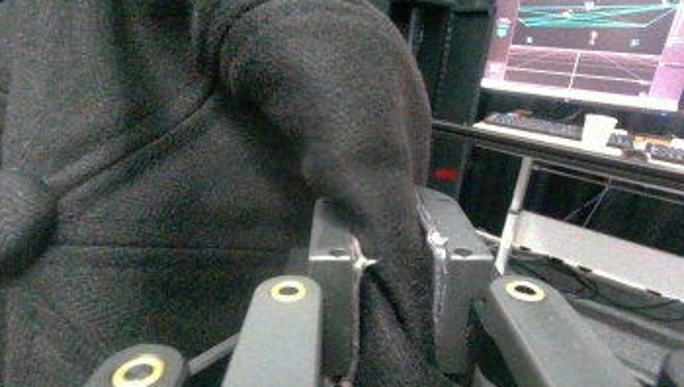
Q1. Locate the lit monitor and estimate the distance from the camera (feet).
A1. (600, 40), 4.4 feet

